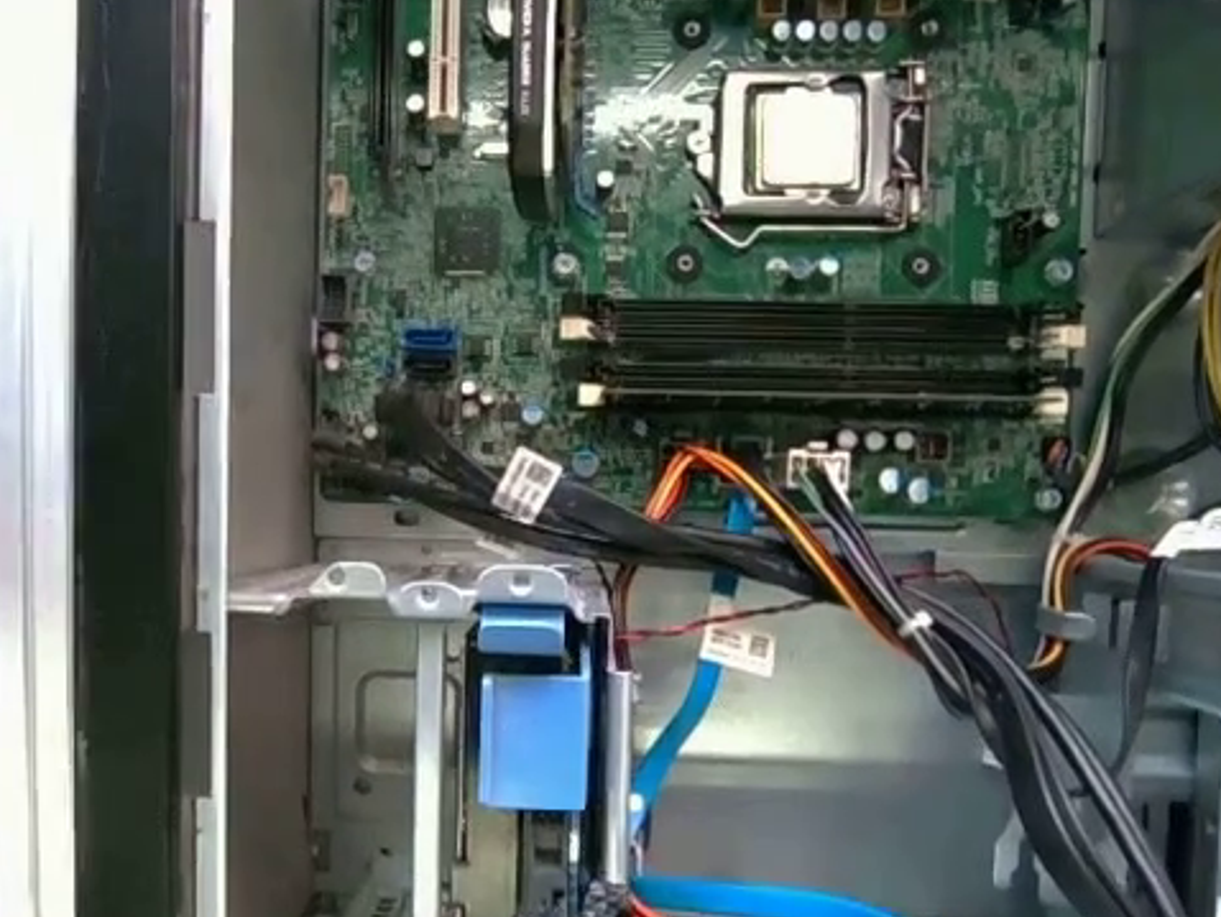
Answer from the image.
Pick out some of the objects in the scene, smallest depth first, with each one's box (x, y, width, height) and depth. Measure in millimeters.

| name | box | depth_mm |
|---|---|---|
| blue plastic latch | [478, 605, 89, 54] | 192 |
| blue plastic latch | [478, 621, 117, 191] | 198 |
| black RAM slot | [593, 365, 452, 51] | 317 |
| silver CPU processor | [692, 64, 235, 166] | 319 |
| black round disc | [902, 250, 41, 39] | 322 |
| black RAM slot | [590, 299, 445, 59] | 322 |
| black round disc | [672, 13, 38, 36] | 324 |
| black round disc | [667, 245, 35, 39] | 327 |

